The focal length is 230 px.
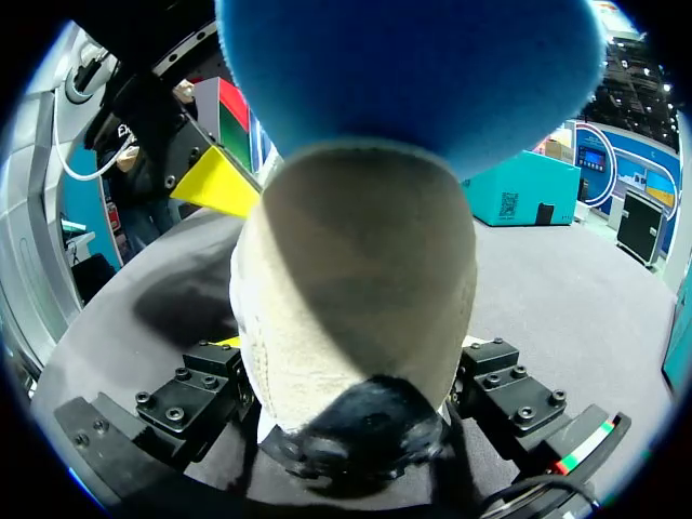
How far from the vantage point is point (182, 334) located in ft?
0.452

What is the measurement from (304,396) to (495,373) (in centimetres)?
6.6

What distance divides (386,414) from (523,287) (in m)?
0.218

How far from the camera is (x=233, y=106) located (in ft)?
12.851

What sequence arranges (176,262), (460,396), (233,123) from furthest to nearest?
(233,123) > (176,262) > (460,396)

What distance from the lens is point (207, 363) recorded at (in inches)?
2.40

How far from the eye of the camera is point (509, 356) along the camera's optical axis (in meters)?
0.064

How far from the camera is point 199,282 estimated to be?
0.675 ft

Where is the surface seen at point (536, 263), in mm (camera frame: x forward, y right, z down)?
(224, 240, 19)

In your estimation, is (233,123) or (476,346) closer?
(476,346)

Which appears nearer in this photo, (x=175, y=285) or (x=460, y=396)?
(x=460, y=396)

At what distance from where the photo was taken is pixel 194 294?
186 millimetres

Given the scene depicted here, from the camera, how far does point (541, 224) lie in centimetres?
34.0

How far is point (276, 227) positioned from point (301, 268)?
0.038ft

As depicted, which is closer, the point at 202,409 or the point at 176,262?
the point at 202,409

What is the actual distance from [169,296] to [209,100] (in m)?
5.145

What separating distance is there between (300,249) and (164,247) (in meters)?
0.386

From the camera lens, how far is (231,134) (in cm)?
410.6

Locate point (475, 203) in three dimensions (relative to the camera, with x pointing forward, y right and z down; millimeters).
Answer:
(377, 231, -84)

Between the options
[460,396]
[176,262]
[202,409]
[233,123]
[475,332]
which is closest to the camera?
[202,409]

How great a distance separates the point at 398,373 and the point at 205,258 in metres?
0.284

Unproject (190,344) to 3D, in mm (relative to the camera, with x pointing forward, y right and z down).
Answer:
(131, -120, 72)

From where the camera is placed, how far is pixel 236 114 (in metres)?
4.059
